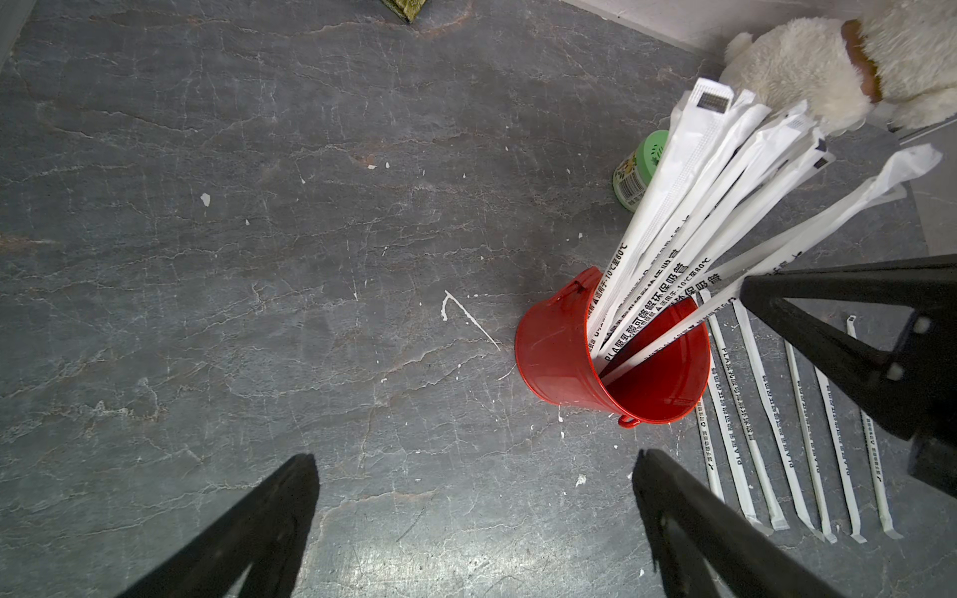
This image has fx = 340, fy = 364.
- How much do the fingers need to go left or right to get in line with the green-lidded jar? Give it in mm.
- Right by 160 mm
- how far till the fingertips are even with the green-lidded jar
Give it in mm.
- ~293 mm
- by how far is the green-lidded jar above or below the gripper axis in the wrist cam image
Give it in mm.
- Up by 27 mm
